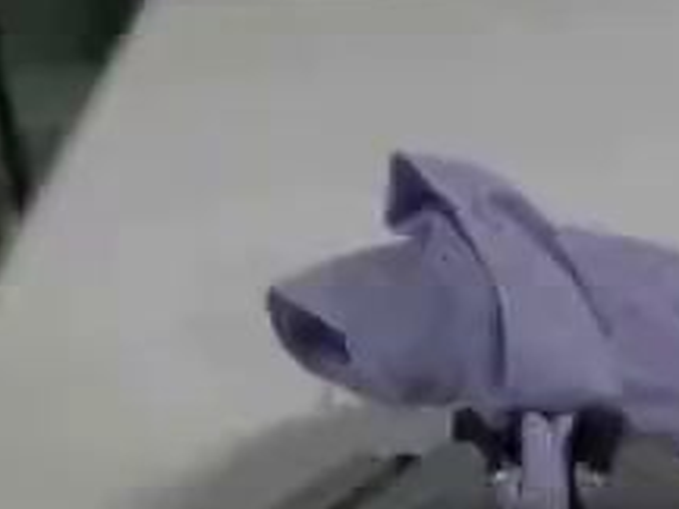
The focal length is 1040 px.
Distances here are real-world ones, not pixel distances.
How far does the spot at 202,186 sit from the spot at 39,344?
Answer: 104 millimetres
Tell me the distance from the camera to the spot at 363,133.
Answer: 453 millimetres
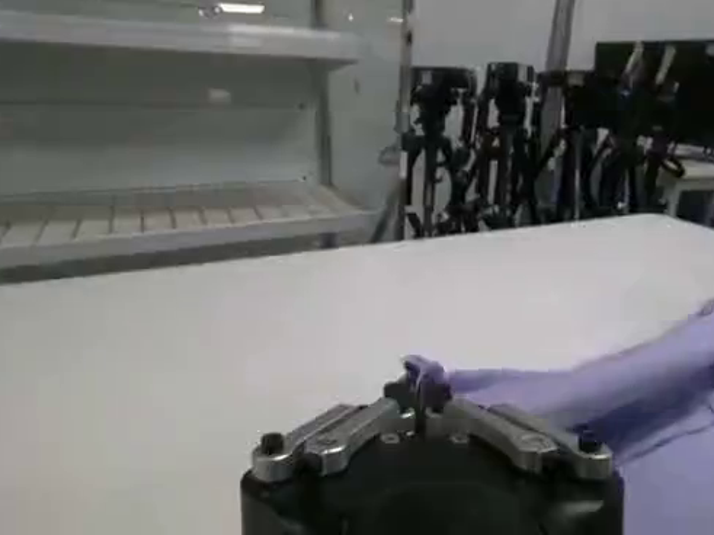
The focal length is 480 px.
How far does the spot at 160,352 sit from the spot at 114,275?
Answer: 208 millimetres
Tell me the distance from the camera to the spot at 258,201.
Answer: 1190 millimetres
